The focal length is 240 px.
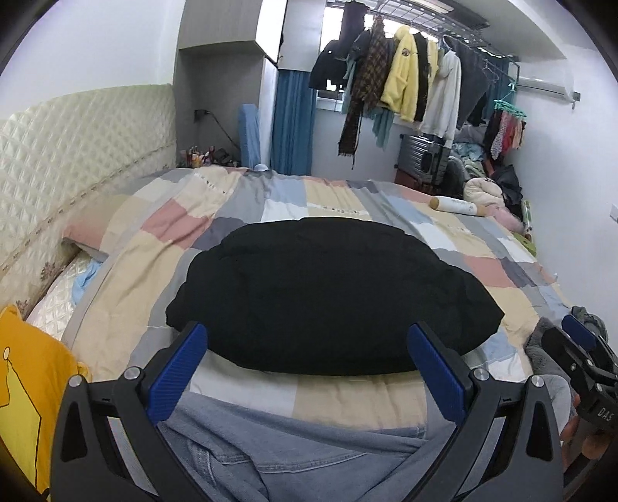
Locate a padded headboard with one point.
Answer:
(77, 154)

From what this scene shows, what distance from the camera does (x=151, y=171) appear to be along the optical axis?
0.88 meters

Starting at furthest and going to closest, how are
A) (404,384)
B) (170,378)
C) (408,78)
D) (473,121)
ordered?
1. (473,121)
2. (408,78)
3. (404,384)
4. (170,378)

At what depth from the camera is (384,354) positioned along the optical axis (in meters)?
0.29

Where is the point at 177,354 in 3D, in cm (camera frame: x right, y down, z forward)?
(-5.0, 3.9, 7.7)

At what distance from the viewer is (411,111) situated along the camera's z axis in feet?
3.83

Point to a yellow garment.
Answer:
[27,386]

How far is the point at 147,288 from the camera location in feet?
1.39

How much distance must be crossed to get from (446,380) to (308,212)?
0.78 meters

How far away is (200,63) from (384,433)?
6.168 ft

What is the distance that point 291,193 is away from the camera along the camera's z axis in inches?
36.07

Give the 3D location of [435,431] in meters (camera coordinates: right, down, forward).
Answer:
(0.212, 0.291, 0.265)

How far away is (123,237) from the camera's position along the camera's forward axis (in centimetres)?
48.9

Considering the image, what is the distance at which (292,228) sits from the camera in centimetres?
44.0

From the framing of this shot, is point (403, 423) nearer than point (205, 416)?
No

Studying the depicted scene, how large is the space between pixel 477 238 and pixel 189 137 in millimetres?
1694

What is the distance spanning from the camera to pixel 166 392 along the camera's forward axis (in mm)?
63

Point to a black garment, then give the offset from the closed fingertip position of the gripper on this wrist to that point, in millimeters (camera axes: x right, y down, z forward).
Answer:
(328, 293), offset (31, 18, 192)

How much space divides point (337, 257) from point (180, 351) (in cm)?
30.5

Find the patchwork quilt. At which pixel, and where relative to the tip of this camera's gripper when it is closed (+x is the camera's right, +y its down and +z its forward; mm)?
(174, 247), offset (-343, -54, 420)

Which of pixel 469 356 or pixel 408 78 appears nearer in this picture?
pixel 469 356
